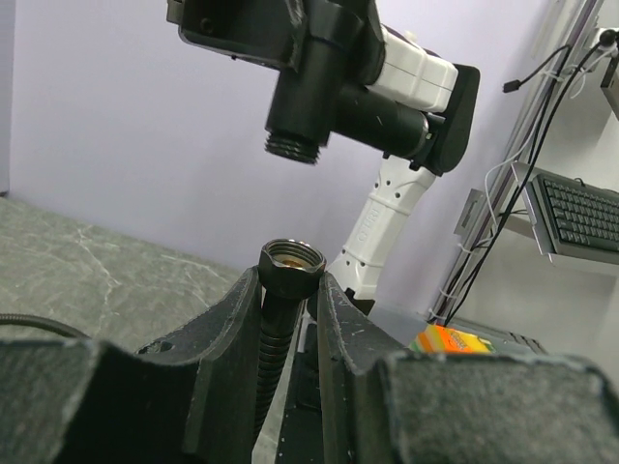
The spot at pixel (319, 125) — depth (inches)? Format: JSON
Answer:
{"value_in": 5.2}
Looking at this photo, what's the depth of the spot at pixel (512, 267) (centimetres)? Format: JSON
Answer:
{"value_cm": 90.7}
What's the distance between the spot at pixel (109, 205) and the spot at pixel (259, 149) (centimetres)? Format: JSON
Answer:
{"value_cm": 36.7}
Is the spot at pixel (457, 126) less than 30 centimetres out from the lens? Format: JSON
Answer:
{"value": false}
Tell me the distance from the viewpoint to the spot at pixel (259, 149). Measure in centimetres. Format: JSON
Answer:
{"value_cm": 78.5}
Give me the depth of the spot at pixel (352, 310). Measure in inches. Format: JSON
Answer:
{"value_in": 4.1}
